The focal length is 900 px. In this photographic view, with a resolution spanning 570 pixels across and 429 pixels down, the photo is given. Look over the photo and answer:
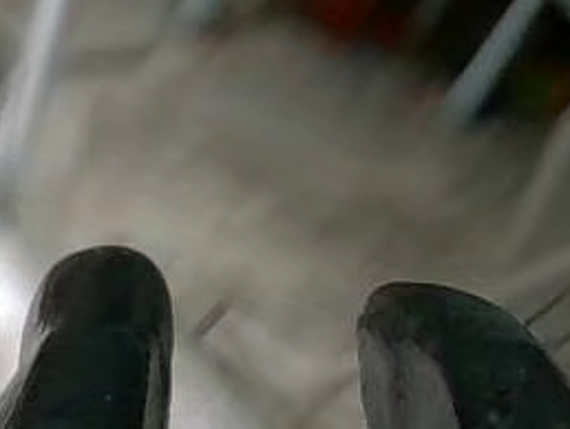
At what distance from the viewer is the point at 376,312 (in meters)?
0.099

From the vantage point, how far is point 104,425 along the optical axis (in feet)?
0.207

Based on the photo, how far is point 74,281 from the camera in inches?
3.46

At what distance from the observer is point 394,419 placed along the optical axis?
9.1cm

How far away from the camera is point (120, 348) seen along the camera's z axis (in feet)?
0.237
